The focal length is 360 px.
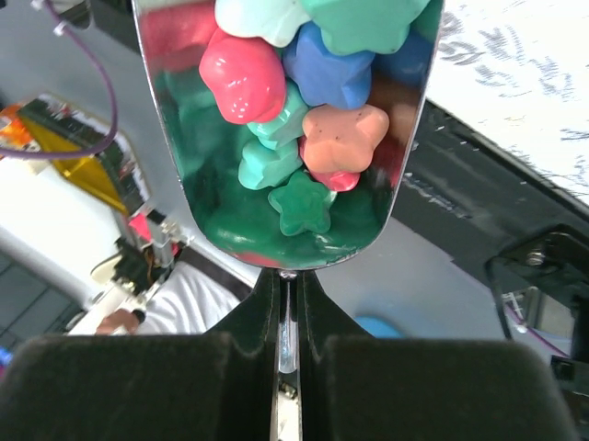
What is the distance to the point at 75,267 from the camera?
6.700 feet

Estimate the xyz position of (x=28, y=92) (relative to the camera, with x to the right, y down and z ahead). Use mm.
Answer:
(-443, -220, 594)

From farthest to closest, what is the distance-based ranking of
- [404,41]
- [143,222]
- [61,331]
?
[61,331] > [143,222] > [404,41]

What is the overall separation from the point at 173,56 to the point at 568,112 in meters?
0.240

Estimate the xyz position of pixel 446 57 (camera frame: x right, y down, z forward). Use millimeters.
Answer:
(96, -106, 227)

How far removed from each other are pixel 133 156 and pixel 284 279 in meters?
0.528

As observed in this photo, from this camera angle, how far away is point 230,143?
0.346 feet

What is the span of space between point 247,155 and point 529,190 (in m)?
0.250

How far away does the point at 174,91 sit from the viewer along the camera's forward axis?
80mm

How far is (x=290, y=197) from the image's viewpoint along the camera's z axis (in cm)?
12.4

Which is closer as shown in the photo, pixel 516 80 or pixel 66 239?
pixel 516 80

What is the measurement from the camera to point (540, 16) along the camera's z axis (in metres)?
0.189

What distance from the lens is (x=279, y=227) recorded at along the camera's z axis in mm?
131

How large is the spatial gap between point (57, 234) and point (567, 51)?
2.326 m

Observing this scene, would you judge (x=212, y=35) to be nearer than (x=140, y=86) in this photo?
Yes

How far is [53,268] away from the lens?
2010 mm

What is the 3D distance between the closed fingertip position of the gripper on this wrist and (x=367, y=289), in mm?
392

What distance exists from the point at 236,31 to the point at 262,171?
4.5 cm

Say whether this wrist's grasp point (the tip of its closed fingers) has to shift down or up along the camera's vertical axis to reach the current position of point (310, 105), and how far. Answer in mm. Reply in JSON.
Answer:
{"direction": "up", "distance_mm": 50}

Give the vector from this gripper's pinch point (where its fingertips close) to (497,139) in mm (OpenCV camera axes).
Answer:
(143, -79, 102)

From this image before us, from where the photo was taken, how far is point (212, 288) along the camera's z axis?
0.960m

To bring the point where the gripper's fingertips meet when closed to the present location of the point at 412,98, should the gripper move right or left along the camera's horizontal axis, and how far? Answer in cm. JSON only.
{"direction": "right", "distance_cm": 2.8}

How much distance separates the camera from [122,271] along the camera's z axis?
3.089 ft

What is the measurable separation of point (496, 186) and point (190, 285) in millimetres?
826

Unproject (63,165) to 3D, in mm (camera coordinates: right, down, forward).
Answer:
(-426, -109, 661)

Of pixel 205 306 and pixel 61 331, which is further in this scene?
pixel 61 331

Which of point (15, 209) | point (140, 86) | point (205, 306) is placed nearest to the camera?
point (140, 86)
